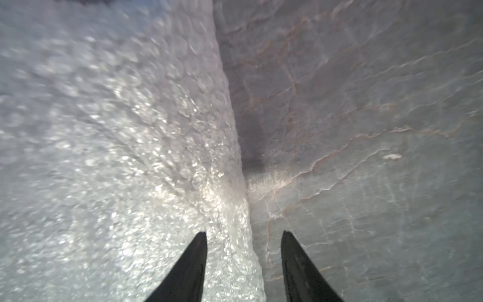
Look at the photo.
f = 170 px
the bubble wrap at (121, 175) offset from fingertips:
3 inches to the left; 1 inch up; 1 inch forward
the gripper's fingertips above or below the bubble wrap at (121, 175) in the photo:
below
